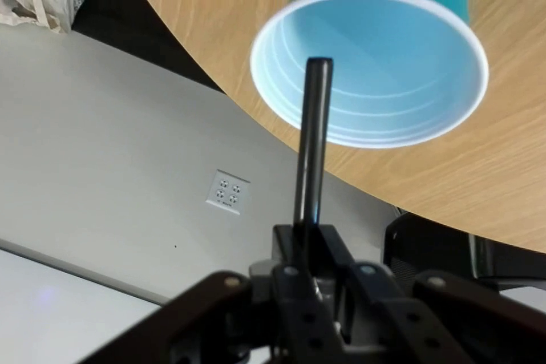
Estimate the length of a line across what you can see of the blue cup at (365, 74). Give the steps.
Real size ~ 9.1 cm
Edges: (252, 74), (488, 74)
Size in pixels = 488 - 252 = 236 px
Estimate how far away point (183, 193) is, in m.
1.31
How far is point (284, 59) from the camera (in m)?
0.20
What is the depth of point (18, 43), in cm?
133.5
